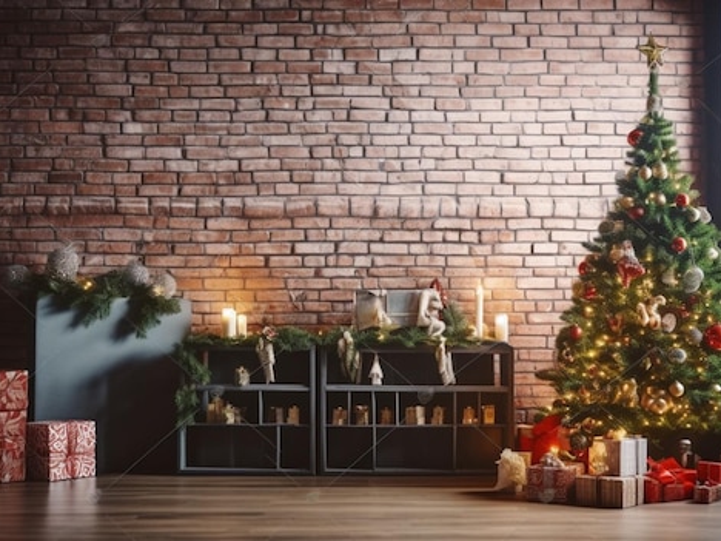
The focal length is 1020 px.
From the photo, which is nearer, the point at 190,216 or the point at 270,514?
the point at 270,514

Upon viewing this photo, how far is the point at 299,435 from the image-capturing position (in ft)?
21.1

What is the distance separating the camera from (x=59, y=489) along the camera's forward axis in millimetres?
5488

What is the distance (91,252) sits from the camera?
680 centimetres

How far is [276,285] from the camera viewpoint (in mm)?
6755

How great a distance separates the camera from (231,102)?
685cm

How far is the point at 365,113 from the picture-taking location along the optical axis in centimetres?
681

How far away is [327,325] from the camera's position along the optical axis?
22.1 feet

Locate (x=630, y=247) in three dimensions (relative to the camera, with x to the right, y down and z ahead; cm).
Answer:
(148, -13, 556)

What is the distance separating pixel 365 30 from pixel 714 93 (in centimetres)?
232

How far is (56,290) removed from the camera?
6.20 m

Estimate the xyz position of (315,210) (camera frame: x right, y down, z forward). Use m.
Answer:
(-0.30, -0.40, 6.77)

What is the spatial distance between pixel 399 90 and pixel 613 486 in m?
3.13

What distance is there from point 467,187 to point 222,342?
6.31 ft

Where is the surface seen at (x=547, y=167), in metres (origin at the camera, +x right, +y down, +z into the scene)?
(1.24, -0.68, 6.75)

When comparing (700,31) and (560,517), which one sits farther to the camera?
(700,31)

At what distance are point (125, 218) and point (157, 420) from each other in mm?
1401

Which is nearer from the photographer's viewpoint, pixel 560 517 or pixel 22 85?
pixel 560 517

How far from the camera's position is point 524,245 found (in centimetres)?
672

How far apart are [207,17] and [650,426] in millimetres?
3895

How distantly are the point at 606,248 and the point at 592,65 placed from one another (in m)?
1.67
